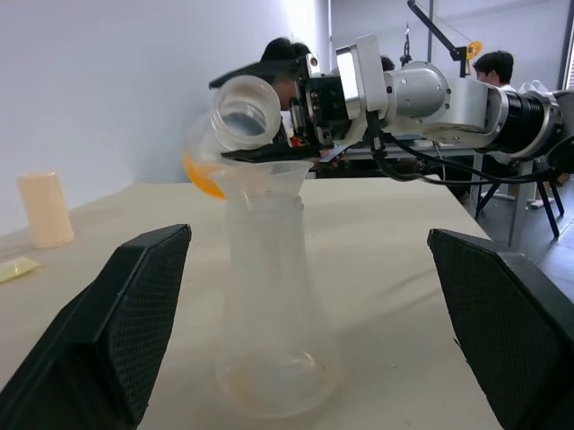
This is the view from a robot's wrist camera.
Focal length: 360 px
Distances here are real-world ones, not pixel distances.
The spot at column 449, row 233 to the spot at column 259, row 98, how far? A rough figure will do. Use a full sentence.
A string stretched from the spot at column 449, row 233 to the spot at column 259, row 98 would measure 195 mm.
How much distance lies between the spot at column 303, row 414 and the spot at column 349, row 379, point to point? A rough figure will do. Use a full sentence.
The spot at column 349, row 379 lies at a distance from the spot at column 303, row 414 of about 39 mm.
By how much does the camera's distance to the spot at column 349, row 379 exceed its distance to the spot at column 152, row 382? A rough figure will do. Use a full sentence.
The camera's distance to the spot at column 349, row 379 is greater than its distance to the spot at column 152, row 382 by 151 mm.
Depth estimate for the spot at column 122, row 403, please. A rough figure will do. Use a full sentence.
From where the picture was taken, the spot at column 122, row 403 is about 63 mm away.
